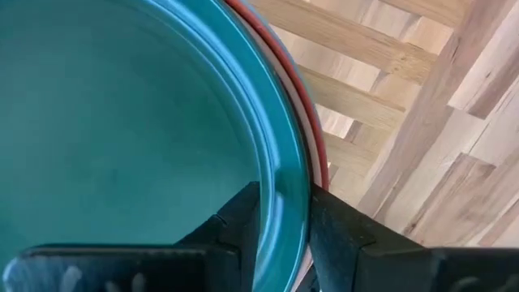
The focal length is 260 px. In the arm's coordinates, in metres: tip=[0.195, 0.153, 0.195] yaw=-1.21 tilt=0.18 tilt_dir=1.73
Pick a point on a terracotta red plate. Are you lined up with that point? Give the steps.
Terracotta red plate: pixel (319, 154)
Spot straight below the gripper: (285, 194)
Offset right in the image ≈ 0.012 m
Offset up in the image ≈ 0.019 m
Image right, in the arm's axes = (cos(yaw), sin(yaw)) = (cos(-1.21), sin(-1.21)) = (0.353, -0.936)
Image up, in the arm's axes = (-sin(yaw), cos(yaw)) = (0.936, 0.353)
Move = offset right × image right + offset up × image up = 0.012 × (0.353, -0.936) + 0.019 × (0.936, 0.353) = (0.022, -0.005) m
Target = tip + move = (0.195, 0.153) + (0.022, -0.005) = (0.217, 0.148) m
Distance to move = √(0.022² + (-0.005)²) = 0.023 m
Lined up (within 0.02 m)? 0.023 ≥ 0.02, so no
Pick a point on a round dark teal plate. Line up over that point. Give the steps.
Round dark teal plate: pixel (122, 122)
Spot straight below the gripper: (285, 194)
Offset right in the image ≈ -0.076 m
Offset up in the image ≈ 0.027 m
Image right, in the arm's axes = (cos(yaw), sin(yaw)) = (cos(-1.21), sin(-1.21)) = (0.353, -0.936)
Image up, in the arm's axes = (-sin(yaw), cos(yaw)) = (0.936, 0.353)
Move = offset right × image right + offset up × image up = -0.076 × (0.353, -0.936) + 0.027 × (0.936, 0.353) = (-0.002, 0.081) m
Target = tip + move = (0.195, 0.153) + (-0.002, 0.081) = (0.193, 0.234) m
Distance to move = √((-0.002)² + 0.081²) = 0.081 m
Lined up to begin with (within 0.02 m)? 0.081 ≥ 0.02, so no
